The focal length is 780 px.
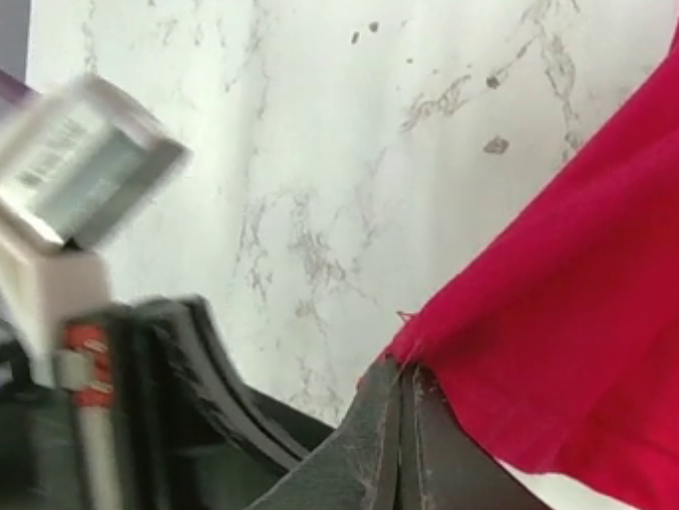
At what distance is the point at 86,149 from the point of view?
0.198m

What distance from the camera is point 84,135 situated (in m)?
0.197

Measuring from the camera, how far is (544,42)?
28.3 centimetres

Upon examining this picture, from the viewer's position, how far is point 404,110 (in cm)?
33.2

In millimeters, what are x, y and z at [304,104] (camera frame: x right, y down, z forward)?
(-16, -72, 377)

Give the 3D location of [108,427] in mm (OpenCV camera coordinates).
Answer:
(-55, 42, 192)

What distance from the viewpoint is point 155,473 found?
0.201 metres

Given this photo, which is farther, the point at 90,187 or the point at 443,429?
the point at 90,187

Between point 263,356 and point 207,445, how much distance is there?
193mm

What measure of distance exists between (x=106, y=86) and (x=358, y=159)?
16.4 cm

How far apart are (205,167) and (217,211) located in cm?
2.7

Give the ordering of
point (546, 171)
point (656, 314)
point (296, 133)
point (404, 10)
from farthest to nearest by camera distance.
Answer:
point (296, 133) > point (404, 10) > point (546, 171) > point (656, 314)

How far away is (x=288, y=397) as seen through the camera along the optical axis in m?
0.387

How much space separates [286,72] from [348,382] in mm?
153

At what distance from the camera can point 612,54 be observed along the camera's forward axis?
0.865 feet

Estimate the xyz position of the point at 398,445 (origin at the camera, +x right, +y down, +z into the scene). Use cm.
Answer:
(0.8, 2.5, 10.3)

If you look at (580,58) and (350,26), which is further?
(350,26)

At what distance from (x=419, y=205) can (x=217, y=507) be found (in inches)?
6.27

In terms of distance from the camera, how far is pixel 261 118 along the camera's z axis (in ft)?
1.314

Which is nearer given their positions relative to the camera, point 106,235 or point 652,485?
point 106,235

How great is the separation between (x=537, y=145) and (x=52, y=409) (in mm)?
187

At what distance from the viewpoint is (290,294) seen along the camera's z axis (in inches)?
15.14

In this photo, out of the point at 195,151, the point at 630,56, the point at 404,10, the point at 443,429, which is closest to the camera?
the point at 443,429
